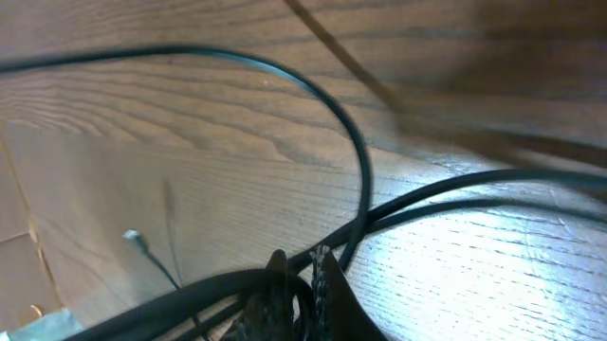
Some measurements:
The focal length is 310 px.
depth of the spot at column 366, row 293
16.7 cm
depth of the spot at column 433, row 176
12.9 cm
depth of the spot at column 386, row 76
12.9 cm
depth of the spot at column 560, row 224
10.7 cm
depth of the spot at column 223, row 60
18.5 cm
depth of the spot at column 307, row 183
17.1 cm
